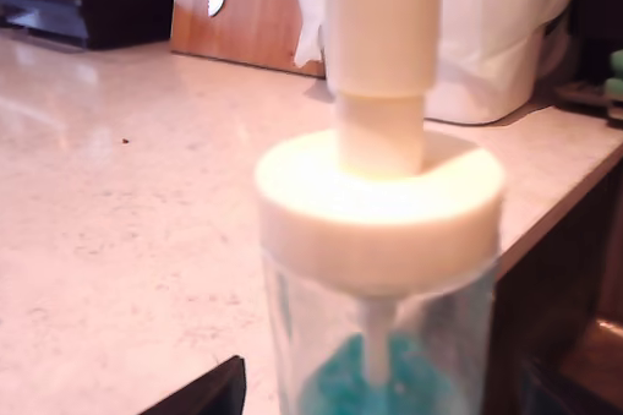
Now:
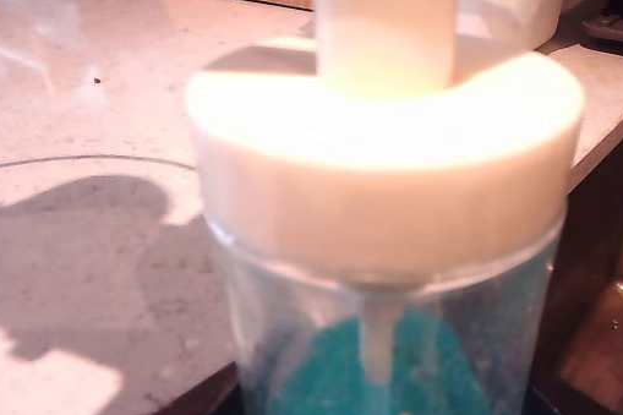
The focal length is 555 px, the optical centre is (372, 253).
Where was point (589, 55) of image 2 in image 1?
[561, 116]
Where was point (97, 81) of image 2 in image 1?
[125, 141]
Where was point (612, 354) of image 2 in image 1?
[594, 386]
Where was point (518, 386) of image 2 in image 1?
[480, 367]
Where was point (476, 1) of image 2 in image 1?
[459, 73]
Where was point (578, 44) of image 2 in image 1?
[551, 106]
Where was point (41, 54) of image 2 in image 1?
[72, 117]
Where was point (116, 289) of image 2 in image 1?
[158, 318]
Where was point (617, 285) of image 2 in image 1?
[598, 322]
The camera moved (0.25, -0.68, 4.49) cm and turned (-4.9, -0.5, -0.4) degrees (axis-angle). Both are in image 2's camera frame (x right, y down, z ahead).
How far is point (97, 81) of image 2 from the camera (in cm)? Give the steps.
In image 1: (125, 141)
Lens distortion: small
With the camera's turn undone = (125, 141) rotated by (4.9, 0.5, 0.4) degrees = (127, 89)
Parallax in x = 127 − 97 = 30 px
Pixels from centre = 127 − 372 = -245 px
Depth = (focal length × move right − pixels from centre × move ahead) ÷ parallax = (555 × 0.25 − (-245) × 4.49) ÷ 30 = (138.75 − (-1100.05)) ÷ 30 = 1238.8 ÷ 30 = 41.3 cm
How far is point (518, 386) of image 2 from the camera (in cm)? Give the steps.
In image 1: (480, 367)
Lens distortion: small
With the camera's turn undone = (480, 367) rotated by (4.9, 0.5, 0.4) degrees = (483, 319)
Parallax in y = 319 − 386 = -67 px
Pixels from centre = 319 − 253 = 66 px
Depth = (focal length × move down − pixels from centre × move ahead) ÷ parallax = (555 × (-0.68) − 66 × 4.49) ÷ (-67) = (-377.4 − 296.34) ÷ (-67) = -673.74 ÷ (-67) = 10.1 cm
